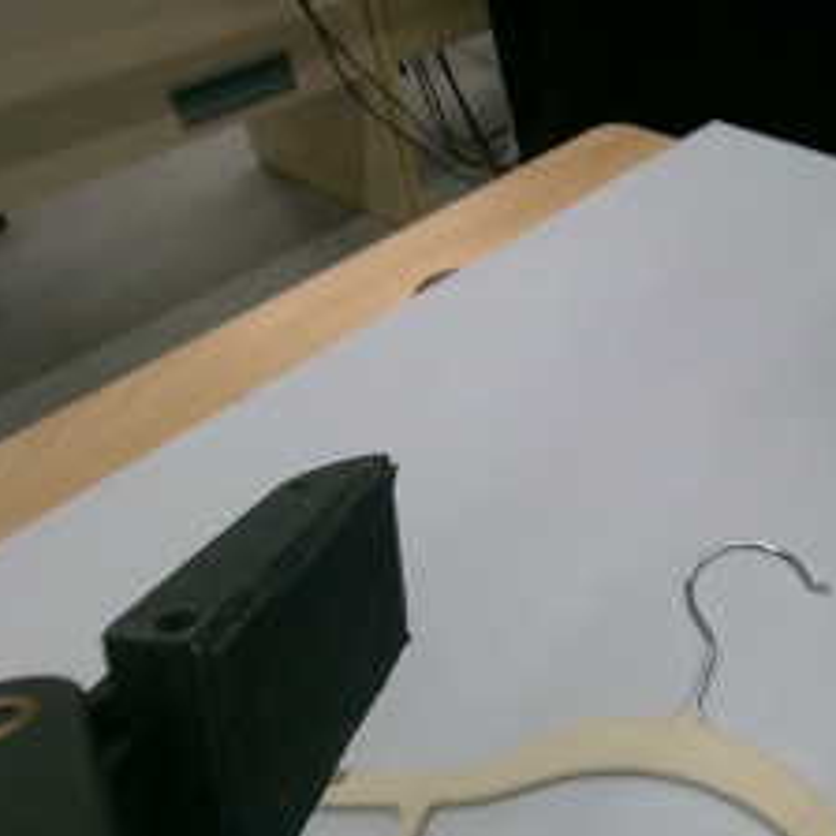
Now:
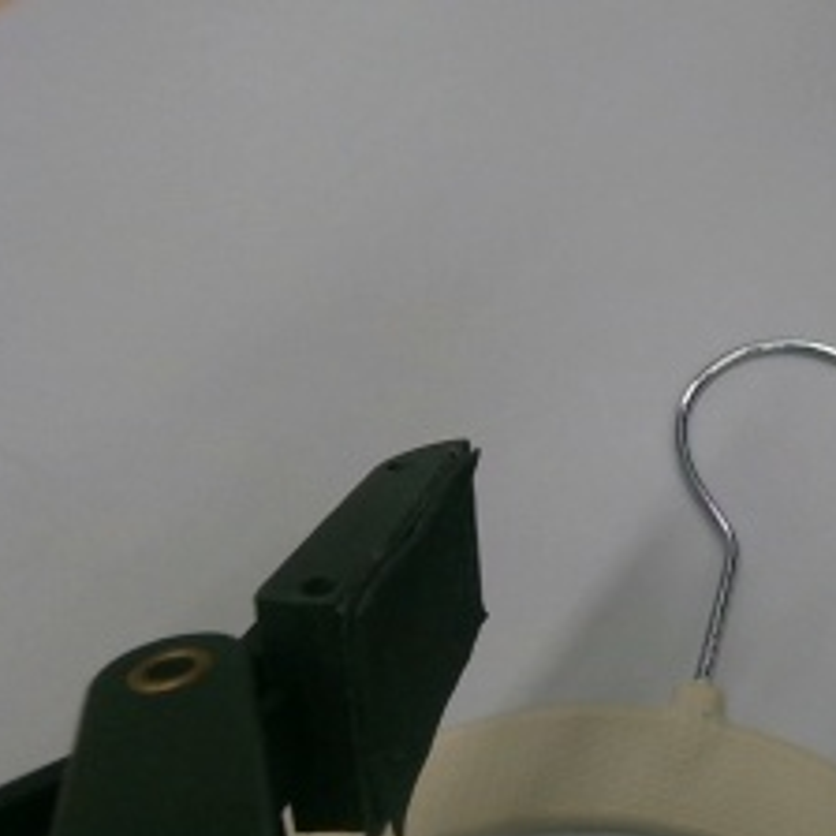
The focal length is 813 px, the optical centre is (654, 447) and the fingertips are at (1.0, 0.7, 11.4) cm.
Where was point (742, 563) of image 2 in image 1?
[719, 653]
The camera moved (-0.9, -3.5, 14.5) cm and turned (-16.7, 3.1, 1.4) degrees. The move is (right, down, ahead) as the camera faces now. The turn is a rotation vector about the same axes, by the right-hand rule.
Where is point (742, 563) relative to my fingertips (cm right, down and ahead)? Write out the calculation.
Same point in image 1: (719, 653)
Lens distortion: small
Corrected for the turn = (719, 653) rotated by (16.7, -3.1, -1.4) degrees = (675, 410)
Shift in y = 410 - 563 = -153 px
Pixels from centre = 410 - 447 = -37 px
Depth = (focal length · move down - pixels from centre · move ahead) / shift = (813 · (-3.5) - (-37) · 14.5) / (-153) = (-2845.5 - (-536.5)) / (-153) = -2309 / (-153) = 15.1 cm
Right of the camera = (x - centre x) · depth / focal length = (742 - 654) · 15.1 / 813 = 1.6 cm
Down from the camera = (y - centre y) · depth / focal length = (563 - 447) · 15.1 / 813 = 2.2 cm
From the fingertips = (right, down, depth) - fingertips = (1.6, 2.2, 15.1) - (1.0, 0.7, 11.4) = (0.6, 1.5, 3.7) cm
Would closing now pinch that exact spot? no
